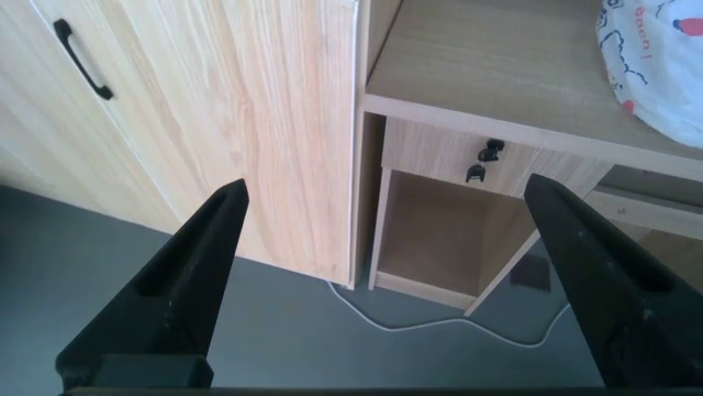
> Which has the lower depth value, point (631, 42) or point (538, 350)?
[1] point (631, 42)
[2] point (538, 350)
1
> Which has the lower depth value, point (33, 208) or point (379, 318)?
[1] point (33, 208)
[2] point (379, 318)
2
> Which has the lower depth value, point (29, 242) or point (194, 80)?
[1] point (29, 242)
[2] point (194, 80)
2
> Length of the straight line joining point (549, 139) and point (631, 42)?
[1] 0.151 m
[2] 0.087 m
1
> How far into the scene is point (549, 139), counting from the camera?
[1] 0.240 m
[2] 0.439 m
2
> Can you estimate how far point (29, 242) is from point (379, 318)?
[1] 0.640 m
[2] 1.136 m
2
